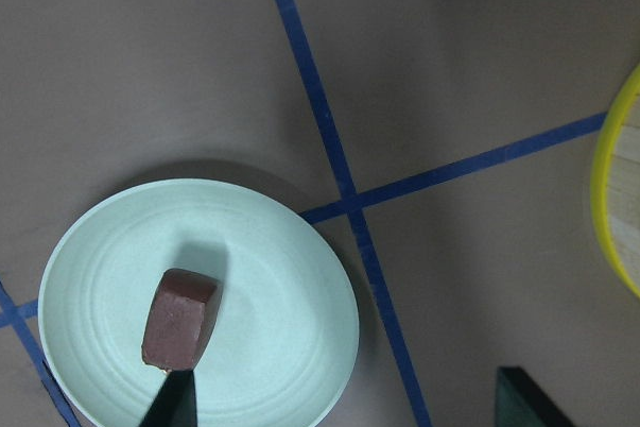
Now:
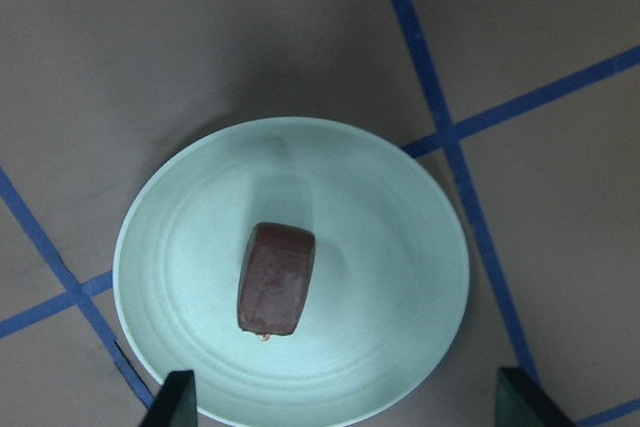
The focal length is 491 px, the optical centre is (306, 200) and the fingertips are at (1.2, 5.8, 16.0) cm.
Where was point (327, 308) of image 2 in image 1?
[236, 350]
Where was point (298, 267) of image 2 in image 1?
[196, 312]
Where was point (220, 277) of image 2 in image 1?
[140, 313]
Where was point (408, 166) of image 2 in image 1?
[307, 229]
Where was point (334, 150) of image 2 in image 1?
[246, 208]
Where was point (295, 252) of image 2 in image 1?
[194, 298]
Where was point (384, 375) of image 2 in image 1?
[285, 416]
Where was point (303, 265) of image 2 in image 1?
[200, 310]
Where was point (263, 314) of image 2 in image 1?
[163, 352]
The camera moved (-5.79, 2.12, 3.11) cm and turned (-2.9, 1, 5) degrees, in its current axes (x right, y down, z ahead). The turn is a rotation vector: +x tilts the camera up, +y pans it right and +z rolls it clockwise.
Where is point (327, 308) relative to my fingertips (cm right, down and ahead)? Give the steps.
Same point in image 1: (236, 350)
Lens distortion: small
With the camera's turn undone = (236, 350) rotated by (2.9, -1, -5) degrees = (240, 329)
Parallax in x = 240 − 327 = -87 px
Pixels from centre = 240 − 306 = -66 px
Depth = (focal length × move right − pixels from centre × move ahead) / parallax = (491 × (-5.79) − (-66) × 3.11) / (-87) = (-2842.89 − (-205.26)) / (-87) = -2637.63 / (-87) = 30.3 cm
Right of the camera = (x − centre x) × depth / focal length = (327 − 306) × 30.3 / 491 = 1.3 cm
Down from the camera = (y − centre y) × depth / focal length = (308 − 200) × 30.3 / 491 = 6.7 cm
Offset = (right, down, depth) − fingertips = (1.3, 6.7, 30.3) − (1.2, 5.8, 16.0) = (0.1, 0.9, 14.3) cm
Between the fingers? no
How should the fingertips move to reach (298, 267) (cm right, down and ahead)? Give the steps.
Same point in image 1: (196, 312)
Lens distortion: small
With the camera's turn undone = (196, 312) rotated by (2.9, -1, -5) degrees = (197, 296)
Parallax in x = 197 − 298 = -101 px
Pixels from centre = 197 − 306 = -109 px
Depth = (focal length × move right − pixels from centre × move ahead) / parallax = (491 × (-5.79) − (-109) × 3.11) / (-101) = (-2842.89 − (-338.99)) / (-101) = -2503.9 / (-101) = 24.8 cm
Right of the camera = (x − centre x) × depth / focal length = (298 − 306) × 24.8 / 491 = -0.4 cm
Down from the camera = (y − centre y) × depth / focal length = (267 − 200) × 24.8 / 491 = 3.4 cm
Offset = (right, down, depth) − fingertips = (-0.4, 3.4, 24.8) − (1.2, 5.8, 16.0) = (-1.6, -2.4, 8.8) cm
Between the fingers? no
